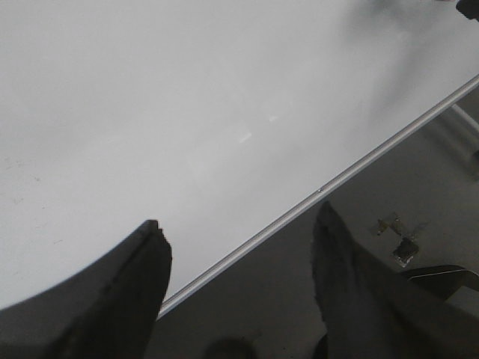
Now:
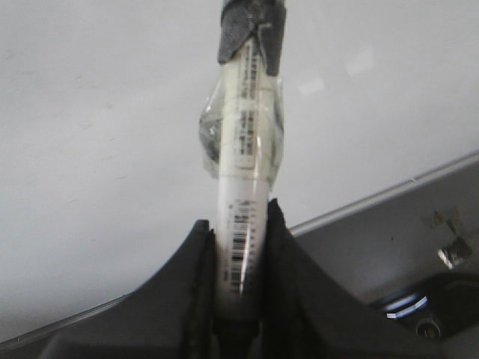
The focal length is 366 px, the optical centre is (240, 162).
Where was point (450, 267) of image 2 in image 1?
[404, 266]
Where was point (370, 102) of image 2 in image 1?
[259, 133]
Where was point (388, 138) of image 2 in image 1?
[285, 159]
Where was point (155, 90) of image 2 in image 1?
[75, 158]
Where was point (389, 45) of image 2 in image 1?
[258, 88]
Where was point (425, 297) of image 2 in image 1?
hidden
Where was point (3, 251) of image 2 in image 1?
out of view
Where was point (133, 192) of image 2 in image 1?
[74, 251]
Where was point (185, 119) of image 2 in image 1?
[106, 176]
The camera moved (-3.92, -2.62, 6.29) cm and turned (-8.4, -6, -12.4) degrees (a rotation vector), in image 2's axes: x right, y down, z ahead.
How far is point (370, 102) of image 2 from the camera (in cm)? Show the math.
In image 1: (259, 133)
Lens distortion: small
With the camera's turn undone = (259, 133) rotated by (8.4, 6, 12.4) degrees = (310, 87)
Shift in x = 310 - 370 = -60 px
Pixels from centre = 310 - 240 = 70 px
Depth = (focal length * move right - pixels from centre * move ahead) / shift = (366 * (-3.92) - 70 * 6.29) / (-60) = (-1434.72 - 440.3) / (-60) = -1875.02 / (-60) = 31.3 cm
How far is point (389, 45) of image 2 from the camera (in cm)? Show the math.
In image 1: (258, 88)
Lens distortion: small
With the camera's turn undone = (258, 88) rotated by (8.4, 6, 12.4) degrees = (320, 39)
Shift in x = 320 - 389 = -69 px
Pixels from centre = 320 - 240 = 80 px
Depth = (focal length * move right - pixels from centre * move ahead) / shift = (366 * (-3.92) - 80 * 6.29) / (-69) = (-1434.72 - 503.2) / (-69) = -1937.92 / (-69) = 28.1 cm
